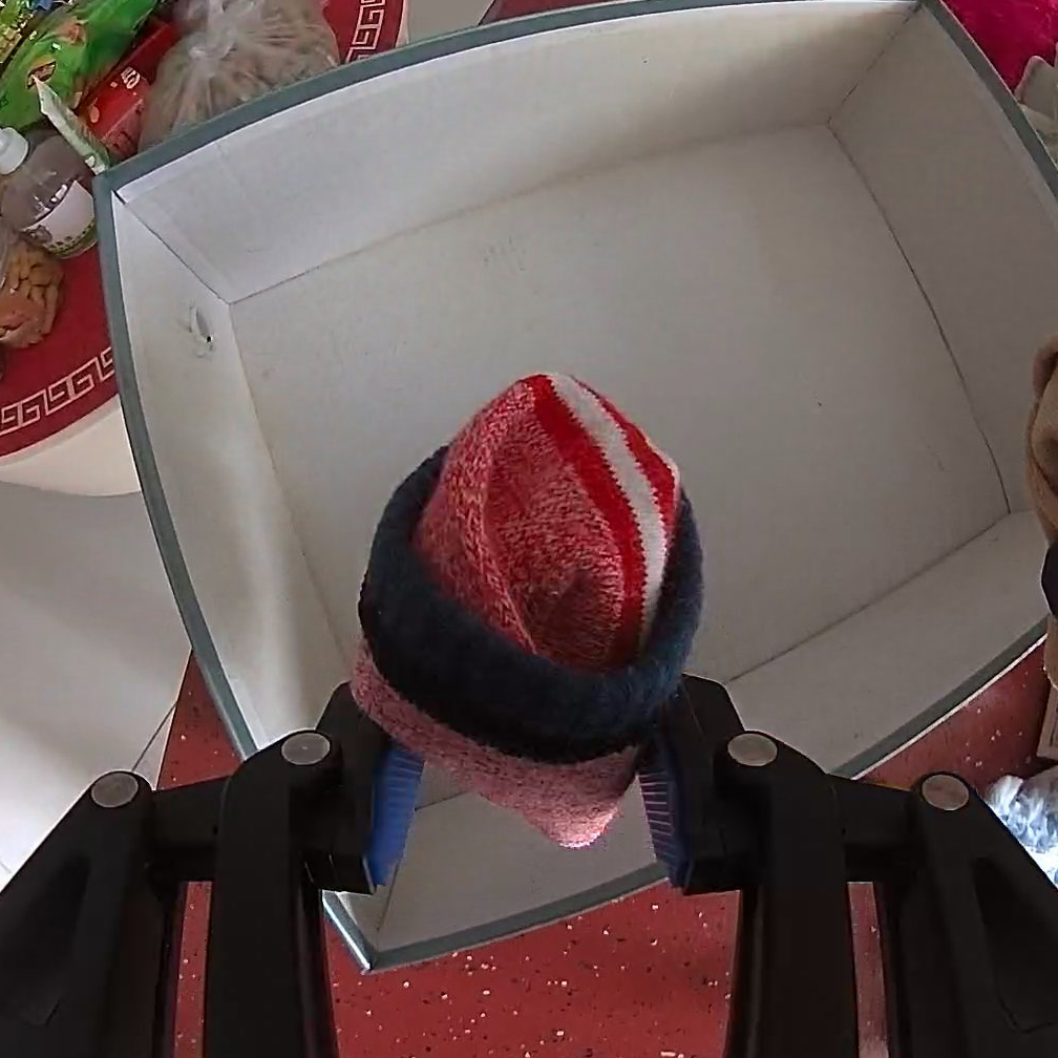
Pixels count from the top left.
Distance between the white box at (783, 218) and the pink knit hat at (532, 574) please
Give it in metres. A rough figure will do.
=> 0.23 m
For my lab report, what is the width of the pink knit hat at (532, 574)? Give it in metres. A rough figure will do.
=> 0.04 m
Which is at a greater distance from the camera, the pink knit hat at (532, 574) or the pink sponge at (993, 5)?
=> the pink sponge
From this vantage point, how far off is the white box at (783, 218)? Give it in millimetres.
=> 245 mm
